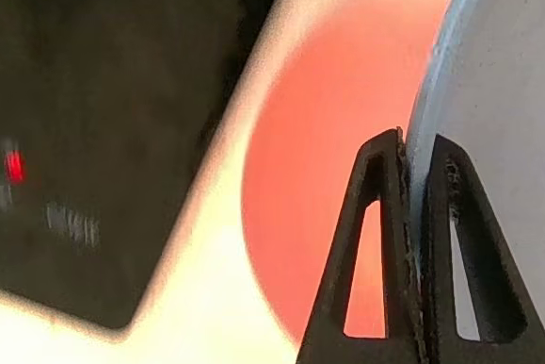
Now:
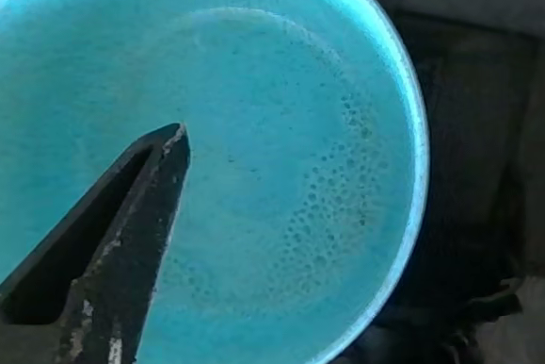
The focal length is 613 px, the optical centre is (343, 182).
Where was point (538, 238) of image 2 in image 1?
out of view
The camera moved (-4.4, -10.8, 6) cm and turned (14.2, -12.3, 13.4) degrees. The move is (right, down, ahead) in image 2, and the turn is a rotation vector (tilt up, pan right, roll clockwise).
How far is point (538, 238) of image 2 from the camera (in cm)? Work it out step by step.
Match in image 1: out of view, so can't triangulate
Estimated depth ≈ 18.9 cm
